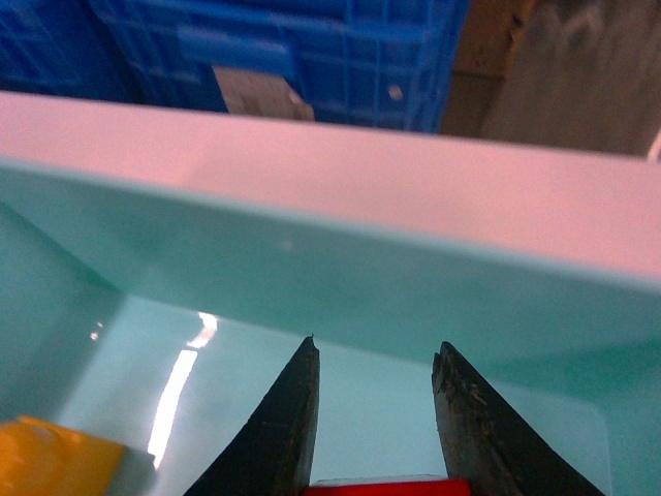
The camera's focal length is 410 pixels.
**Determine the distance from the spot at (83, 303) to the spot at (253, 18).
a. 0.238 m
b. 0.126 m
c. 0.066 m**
a. 0.238 m

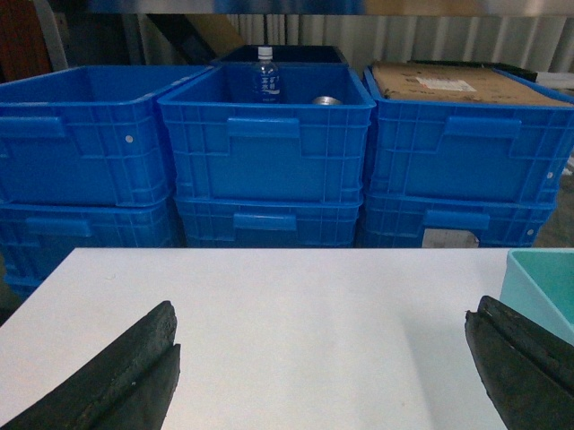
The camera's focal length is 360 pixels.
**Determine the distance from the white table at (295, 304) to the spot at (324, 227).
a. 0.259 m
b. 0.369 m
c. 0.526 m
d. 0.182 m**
d. 0.182 m

